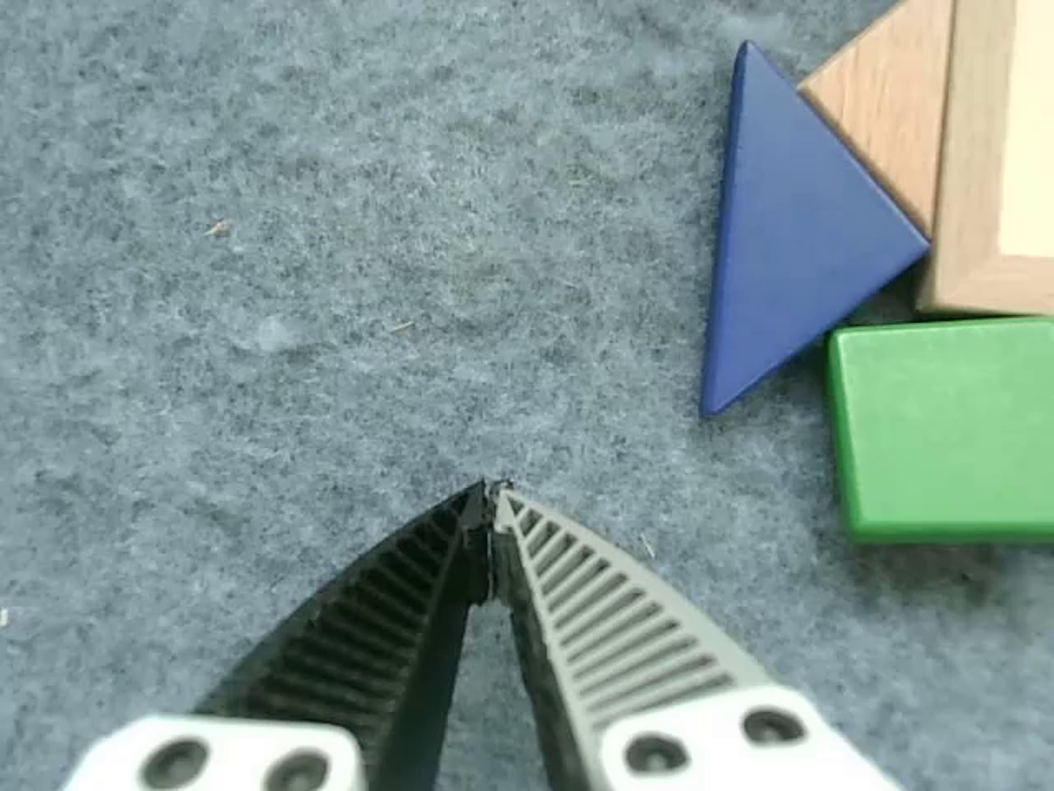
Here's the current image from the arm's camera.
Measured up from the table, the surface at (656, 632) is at 4.1 cm.
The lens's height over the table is 13.3 cm.
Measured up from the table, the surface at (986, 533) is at 1.6 cm.
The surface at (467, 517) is 1.6 cm above the table.
